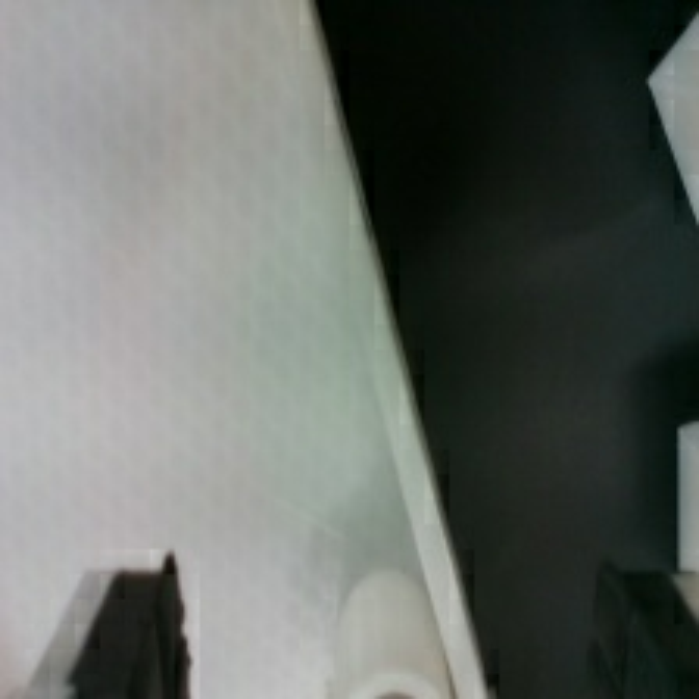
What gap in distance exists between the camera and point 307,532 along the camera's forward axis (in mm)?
145

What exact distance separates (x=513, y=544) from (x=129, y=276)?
0.119m

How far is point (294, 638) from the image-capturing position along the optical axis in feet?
0.494

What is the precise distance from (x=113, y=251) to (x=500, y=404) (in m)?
0.109

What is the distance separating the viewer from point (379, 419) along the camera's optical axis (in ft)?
0.456

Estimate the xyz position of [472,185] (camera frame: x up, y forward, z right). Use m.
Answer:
(0.024, 0.132, 0.032)

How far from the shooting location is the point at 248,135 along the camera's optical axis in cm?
12.6

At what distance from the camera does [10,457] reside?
141 mm

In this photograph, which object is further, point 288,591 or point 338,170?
point 288,591

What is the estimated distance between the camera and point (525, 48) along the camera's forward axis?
0.127 metres

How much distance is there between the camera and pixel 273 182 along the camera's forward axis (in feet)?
0.420

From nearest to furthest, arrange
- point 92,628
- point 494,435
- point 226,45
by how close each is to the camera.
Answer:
point 92,628 → point 226,45 → point 494,435

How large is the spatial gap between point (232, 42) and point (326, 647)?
0.101 meters

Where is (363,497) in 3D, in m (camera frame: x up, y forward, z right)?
(-0.025, 0.143, 0.003)

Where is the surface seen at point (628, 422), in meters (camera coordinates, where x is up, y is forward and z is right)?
(-0.013, 0.144, 0.080)

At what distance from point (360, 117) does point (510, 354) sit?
0.057 metres

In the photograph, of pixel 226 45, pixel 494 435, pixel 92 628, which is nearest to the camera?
pixel 92 628

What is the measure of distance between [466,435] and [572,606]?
1.89 inches

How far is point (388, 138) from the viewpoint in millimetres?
130

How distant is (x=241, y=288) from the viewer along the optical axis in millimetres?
133

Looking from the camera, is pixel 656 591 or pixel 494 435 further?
pixel 494 435

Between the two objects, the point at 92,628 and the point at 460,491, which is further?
the point at 460,491
